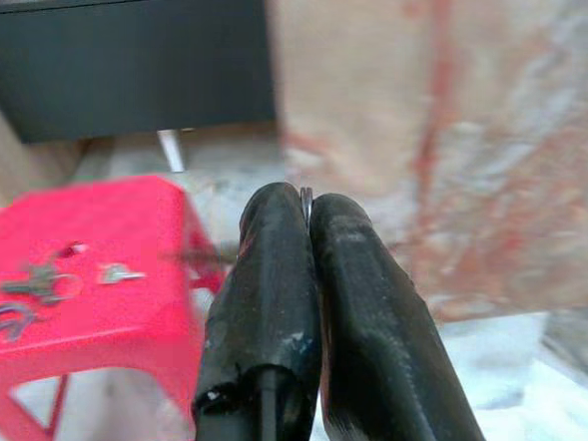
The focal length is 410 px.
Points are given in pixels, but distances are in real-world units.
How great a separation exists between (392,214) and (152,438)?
2.167 ft

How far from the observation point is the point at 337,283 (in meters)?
0.063

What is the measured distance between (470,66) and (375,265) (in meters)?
0.345

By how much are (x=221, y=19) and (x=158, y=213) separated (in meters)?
0.540

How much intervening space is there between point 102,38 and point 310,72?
77.1 centimetres

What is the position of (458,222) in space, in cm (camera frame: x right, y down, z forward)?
(18.6, 0.3, 45.8)

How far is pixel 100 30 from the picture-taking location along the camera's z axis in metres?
0.882

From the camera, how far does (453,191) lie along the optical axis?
429mm

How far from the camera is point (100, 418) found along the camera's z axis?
796 mm

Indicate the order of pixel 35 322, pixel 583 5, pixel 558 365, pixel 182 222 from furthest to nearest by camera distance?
pixel 558 365 → pixel 182 222 → pixel 35 322 → pixel 583 5

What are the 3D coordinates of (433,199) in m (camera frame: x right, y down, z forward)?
(0.149, -0.023, 0.433)

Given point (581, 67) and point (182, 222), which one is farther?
point (182, 222)

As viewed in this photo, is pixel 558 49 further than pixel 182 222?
No

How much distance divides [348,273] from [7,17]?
110.9 centimetres

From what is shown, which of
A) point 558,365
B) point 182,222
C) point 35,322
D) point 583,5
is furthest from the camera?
point 558,365

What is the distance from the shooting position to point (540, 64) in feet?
1.157

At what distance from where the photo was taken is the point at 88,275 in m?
0.469

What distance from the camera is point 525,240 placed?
0.490 metres

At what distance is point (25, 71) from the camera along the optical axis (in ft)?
3.040

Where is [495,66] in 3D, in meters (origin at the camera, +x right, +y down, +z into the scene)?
(0.175, -0.134, 0.350)

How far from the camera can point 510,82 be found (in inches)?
14.17

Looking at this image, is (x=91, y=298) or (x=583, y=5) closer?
(x=583, y=5)

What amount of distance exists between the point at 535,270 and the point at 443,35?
354 mm
